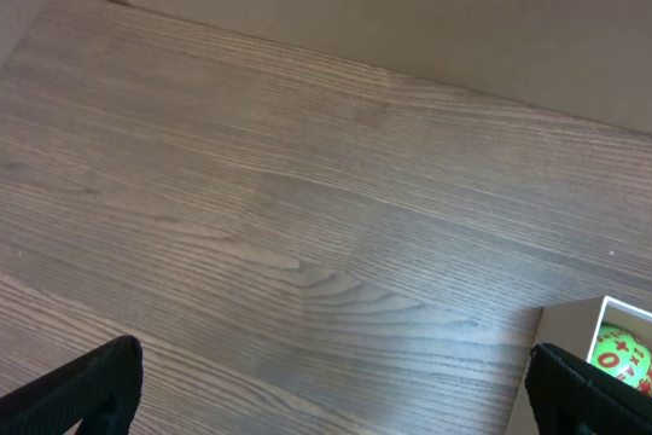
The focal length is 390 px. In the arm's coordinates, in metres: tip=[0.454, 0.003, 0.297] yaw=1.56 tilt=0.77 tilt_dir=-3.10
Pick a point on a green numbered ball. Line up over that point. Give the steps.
Green numbered ball: at (621, 358)
Spot straight below the gripper: (351, 349)
Gap right in the image ≈ 0.214 m
Gap up in the image ≈ -0.005 m
Image right, in the arm's axes = (cos(yaw), sin(yaw)) = (cos(1.56), sin(1.56)) = (0.011, 1.000)
Image up, in the arm's axes = (-sin(yaw), cos(yaw)) = (-1.000, 0.011)
Move = gap right * image right + gap up * image up = 0.214 * (0.011, 1.000) + (-0.005) * (-1.000, 0.011) = (0.007, 0.214) m
New position = tip + move = (0.454, 0.003) + (0.007, 0.214) = (0.461, 0.217) m
Length of the move = sqrt(0.007^2 + 0.214^2) = 0.214 m
Lined up before the move (within 0.02 m)? 0.214 >= 0.02, so no
